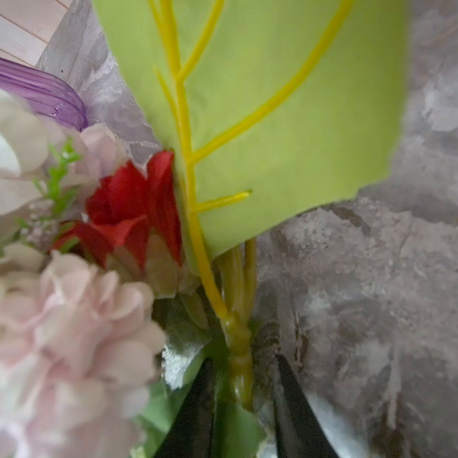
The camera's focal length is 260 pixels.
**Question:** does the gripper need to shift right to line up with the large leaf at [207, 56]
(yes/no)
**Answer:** No.

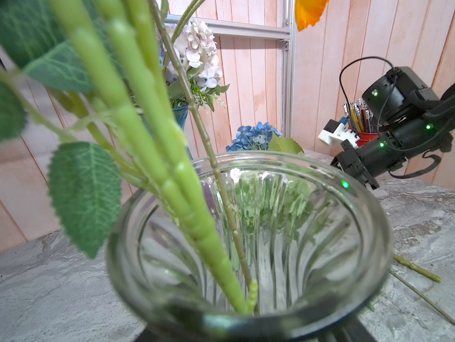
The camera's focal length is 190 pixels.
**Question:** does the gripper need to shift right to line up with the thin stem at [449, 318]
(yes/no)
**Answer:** Yes.

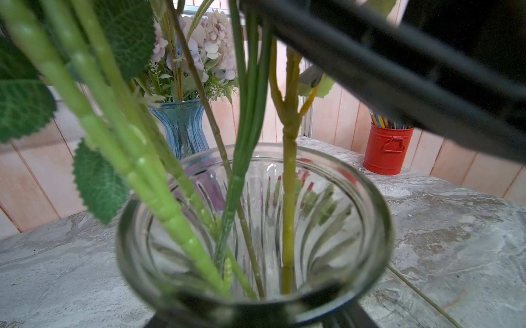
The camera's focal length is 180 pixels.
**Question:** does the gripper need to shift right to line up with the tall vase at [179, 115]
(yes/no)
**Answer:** No.

